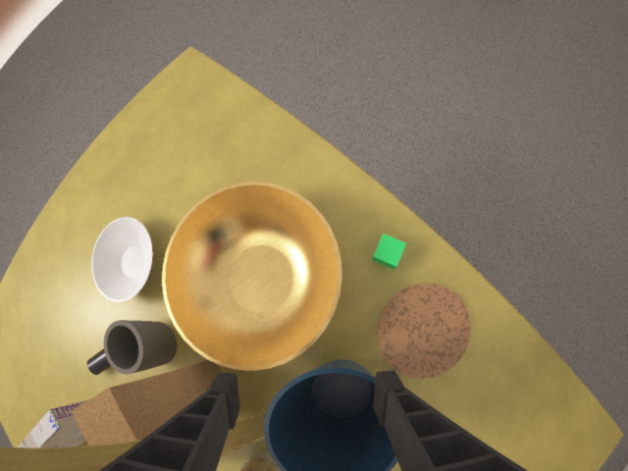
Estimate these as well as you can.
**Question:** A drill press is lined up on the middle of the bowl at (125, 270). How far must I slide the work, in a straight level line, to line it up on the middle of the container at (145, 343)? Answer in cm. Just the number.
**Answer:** 9.4

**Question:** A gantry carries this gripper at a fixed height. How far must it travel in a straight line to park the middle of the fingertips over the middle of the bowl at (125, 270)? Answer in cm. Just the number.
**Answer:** 23.0

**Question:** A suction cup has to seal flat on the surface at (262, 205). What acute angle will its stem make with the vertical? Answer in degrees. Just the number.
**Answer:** 55

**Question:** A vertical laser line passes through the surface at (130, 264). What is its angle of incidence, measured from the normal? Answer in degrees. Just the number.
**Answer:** 0

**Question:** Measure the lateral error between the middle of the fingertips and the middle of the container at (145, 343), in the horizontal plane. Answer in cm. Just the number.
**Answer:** 17.5

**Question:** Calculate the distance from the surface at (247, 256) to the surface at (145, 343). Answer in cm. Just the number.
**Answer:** 12.4

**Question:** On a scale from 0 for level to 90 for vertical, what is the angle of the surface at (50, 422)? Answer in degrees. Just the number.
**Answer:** 1

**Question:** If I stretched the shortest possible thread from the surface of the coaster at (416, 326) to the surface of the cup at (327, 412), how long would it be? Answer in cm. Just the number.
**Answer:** 1.8

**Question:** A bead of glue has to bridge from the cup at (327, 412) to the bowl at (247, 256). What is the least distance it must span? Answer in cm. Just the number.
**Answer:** 1.5

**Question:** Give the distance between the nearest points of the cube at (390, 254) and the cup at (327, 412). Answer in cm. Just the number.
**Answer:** 8.6

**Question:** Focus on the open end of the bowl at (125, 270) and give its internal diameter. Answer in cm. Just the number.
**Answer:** 8.7

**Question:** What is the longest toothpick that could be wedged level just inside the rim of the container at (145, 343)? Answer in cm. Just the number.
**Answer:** 3.9

